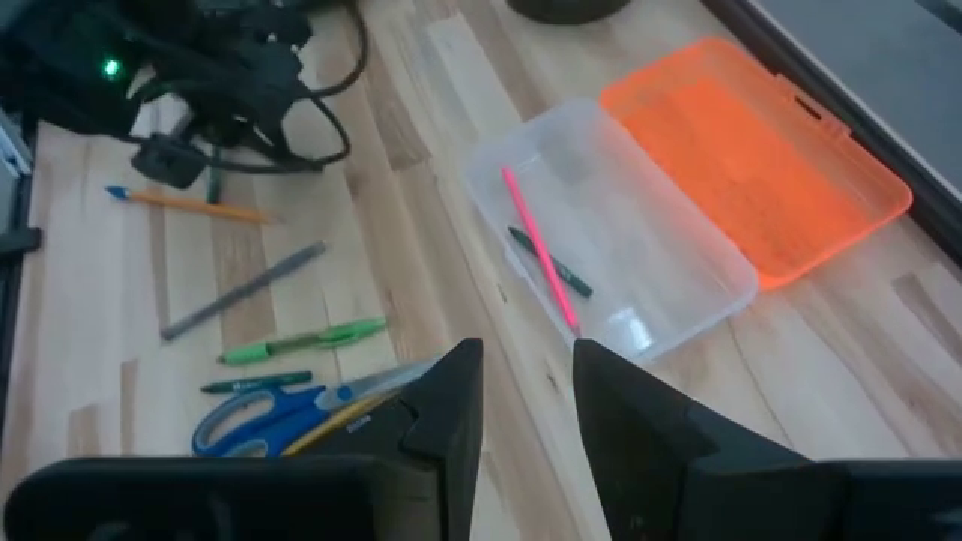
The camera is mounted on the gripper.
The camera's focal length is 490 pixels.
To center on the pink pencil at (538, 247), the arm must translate right.
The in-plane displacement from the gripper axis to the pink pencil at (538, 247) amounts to 34 mm to the right and 61 mm down.
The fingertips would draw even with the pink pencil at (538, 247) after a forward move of 275 mm.
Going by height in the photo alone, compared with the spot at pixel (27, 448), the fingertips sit higher.
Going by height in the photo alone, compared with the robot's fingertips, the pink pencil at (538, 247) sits higher.
